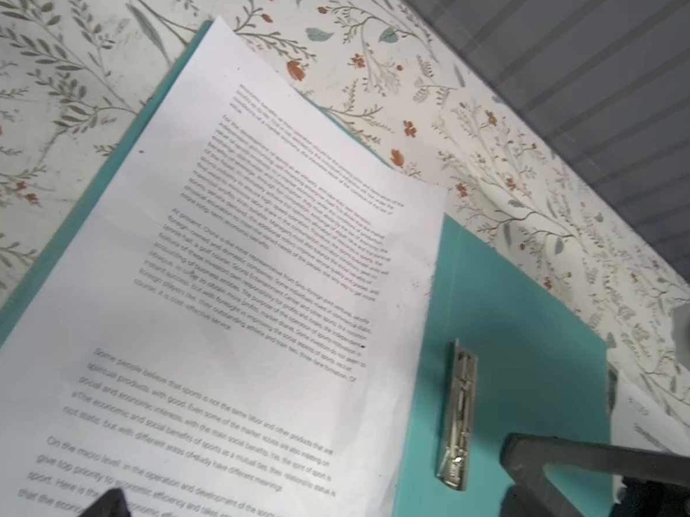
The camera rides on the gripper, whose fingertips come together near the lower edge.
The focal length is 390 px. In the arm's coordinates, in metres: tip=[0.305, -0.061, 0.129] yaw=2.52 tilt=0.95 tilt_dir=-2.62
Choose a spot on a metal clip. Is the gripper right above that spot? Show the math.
Metal clip: at (465, 363)
Going straight down, the gripper lands at: (188, 482)
Error right in the picture ~ 0.204 m
Error up in the picture ~ 0.071 m
Picture right, in the arm's axes = (cos(yaw), sin(yaw)) = (cos(2.52), sin(2.52)) = (-0.813, 0.582)
Picture up, in the arm's axes = (-sin(yaw), cos(yaw)) = (-0.582, -0.813)
Move = error right * picture right + error up * picture up = 0.204 * (-0.813, 0.582) + 0.071 * (-0.582, -0.813) = (-0.207, 0.061) m
Target = tip + move = (0.305, -0.061) + (-0.207, 0.061) = (0.098, 0.000) m
Distance to move = sqrt((-0.207)**2 + 0.061**2) = 0.216 m
Lined up (within 0.02 m)? 0.216 >= 0.02, so no
